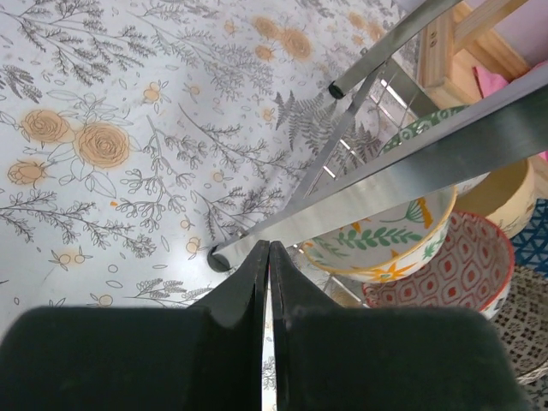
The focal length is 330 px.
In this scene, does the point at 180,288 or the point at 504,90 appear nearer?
the point at 504,90

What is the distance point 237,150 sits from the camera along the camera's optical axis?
0.320 metres

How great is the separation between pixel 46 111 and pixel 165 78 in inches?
4.04

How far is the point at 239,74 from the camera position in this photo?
34.7 centimetres

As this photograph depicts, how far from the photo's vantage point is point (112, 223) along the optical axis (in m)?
0.248

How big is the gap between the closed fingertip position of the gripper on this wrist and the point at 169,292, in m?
0.137

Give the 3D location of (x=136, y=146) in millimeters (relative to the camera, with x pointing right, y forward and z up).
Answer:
(-115, 274, 53)

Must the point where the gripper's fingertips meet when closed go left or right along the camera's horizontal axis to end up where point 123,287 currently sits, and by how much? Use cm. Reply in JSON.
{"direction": "left", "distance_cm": 10.6}

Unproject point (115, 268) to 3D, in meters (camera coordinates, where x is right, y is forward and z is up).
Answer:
(-0.117, 0.240, -0.042)

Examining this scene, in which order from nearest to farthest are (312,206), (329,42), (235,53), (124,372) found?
(124,372), (312,206), (235,53), (329,42)

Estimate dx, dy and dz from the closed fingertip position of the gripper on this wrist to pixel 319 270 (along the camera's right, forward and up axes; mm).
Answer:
(47, 174, -39)

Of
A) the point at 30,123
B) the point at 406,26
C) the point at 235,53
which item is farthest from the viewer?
the point at 235,53

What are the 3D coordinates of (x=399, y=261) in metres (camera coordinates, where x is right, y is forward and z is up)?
(0.076, 0.204, -0.031)

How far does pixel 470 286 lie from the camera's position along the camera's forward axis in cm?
23.5

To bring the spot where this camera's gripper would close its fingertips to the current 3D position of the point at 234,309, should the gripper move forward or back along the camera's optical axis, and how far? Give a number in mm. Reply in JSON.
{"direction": "back", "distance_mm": 70}

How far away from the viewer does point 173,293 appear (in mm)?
255

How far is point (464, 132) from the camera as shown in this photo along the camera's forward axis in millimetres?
94

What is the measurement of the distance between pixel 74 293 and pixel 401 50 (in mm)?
535

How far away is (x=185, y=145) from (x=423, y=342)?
0.946 ft

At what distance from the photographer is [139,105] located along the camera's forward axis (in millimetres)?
285

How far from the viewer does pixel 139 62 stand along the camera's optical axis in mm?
296

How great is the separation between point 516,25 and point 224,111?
22.79 inches

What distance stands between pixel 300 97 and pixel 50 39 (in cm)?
24.1

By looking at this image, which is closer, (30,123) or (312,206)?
(312,206)

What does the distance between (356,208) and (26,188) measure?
0.740ft

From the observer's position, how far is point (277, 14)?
40.3 cm

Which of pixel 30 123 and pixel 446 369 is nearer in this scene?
pixel 446 369
